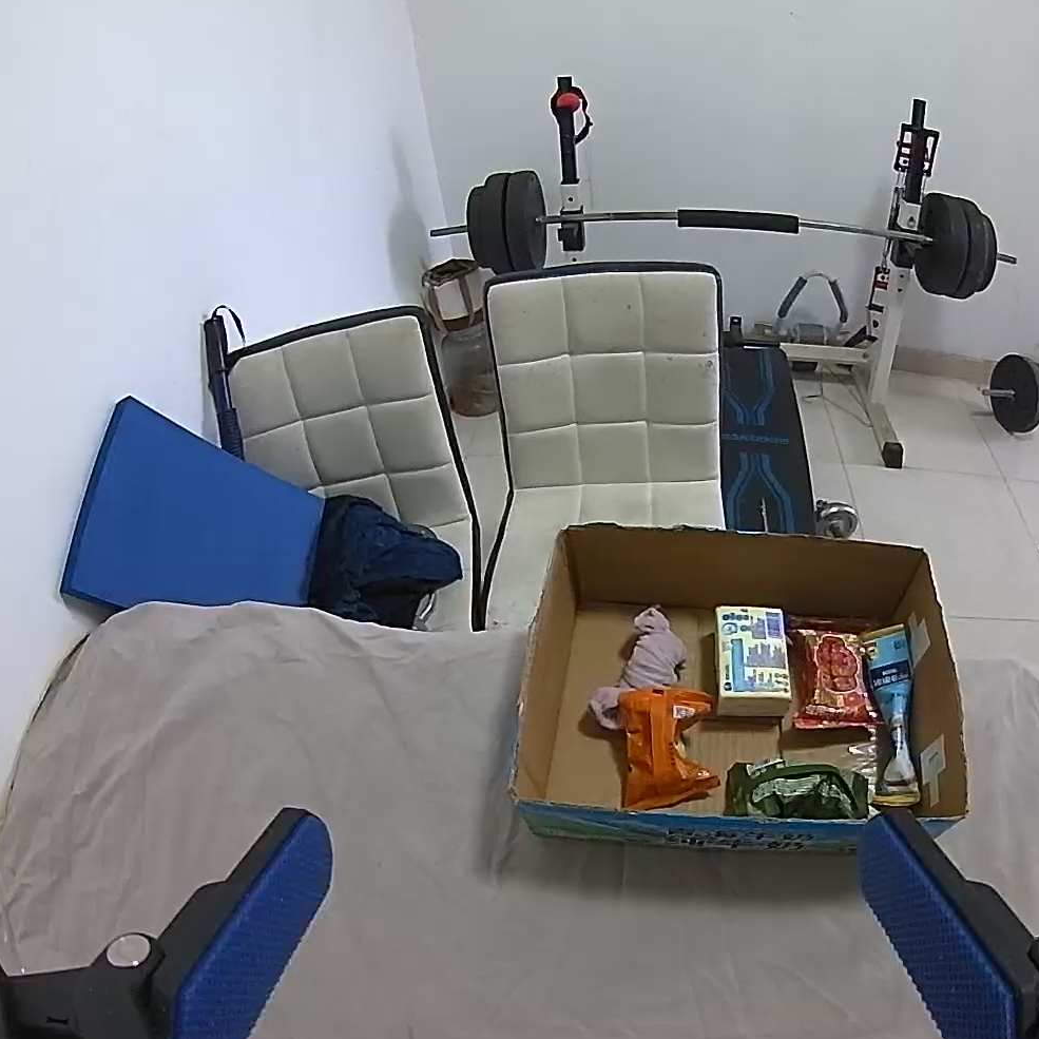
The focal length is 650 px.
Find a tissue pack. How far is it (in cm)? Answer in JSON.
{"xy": [751, 661], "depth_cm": 52.4}
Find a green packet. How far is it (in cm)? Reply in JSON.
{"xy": [793, 790], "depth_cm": 44.9}
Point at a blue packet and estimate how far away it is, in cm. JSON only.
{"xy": [893, 709], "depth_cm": 49.7}
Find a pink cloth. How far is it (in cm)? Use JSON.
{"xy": [651, 651], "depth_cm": 53.7}
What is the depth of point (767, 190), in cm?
157.7
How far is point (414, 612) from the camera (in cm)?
100.5
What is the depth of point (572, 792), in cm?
51.3
